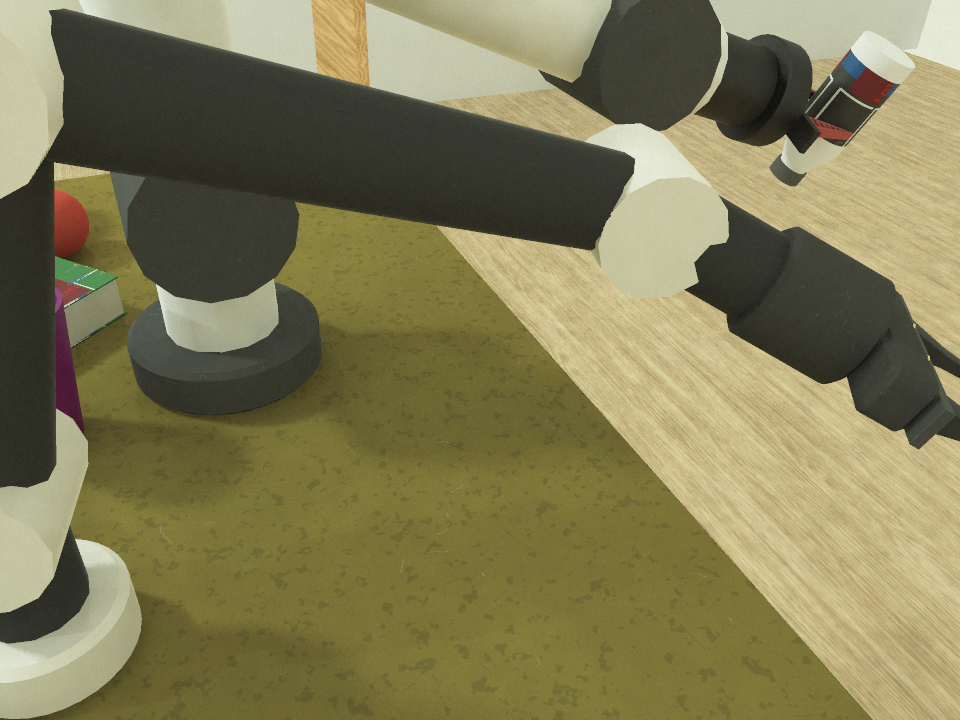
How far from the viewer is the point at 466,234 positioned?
287.0 cm

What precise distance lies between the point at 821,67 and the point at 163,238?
4734 mm

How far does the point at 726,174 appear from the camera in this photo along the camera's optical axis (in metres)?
3.331

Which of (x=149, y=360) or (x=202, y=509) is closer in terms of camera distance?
(x=202, y=509)

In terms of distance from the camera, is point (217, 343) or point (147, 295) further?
point (147, 295)

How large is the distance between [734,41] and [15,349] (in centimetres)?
54.9

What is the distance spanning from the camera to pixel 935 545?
69.50 inches

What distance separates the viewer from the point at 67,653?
15.06 inches

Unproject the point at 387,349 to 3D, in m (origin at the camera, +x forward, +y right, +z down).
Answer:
(0.643, -0.069, -0.008)

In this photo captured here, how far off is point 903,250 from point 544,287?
1.240 metres

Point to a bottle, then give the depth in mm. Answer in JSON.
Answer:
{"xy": [846, 102], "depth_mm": 709}

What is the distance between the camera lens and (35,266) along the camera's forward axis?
299mm

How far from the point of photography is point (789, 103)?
26.18 inches

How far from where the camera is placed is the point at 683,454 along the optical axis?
6.500ft

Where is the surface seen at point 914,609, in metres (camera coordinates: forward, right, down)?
(1.630, 0.826, 0.474)

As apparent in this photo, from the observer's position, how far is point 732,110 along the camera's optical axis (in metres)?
0.668

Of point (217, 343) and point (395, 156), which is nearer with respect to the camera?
point (395, 156)

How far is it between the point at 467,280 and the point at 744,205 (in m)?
2.609
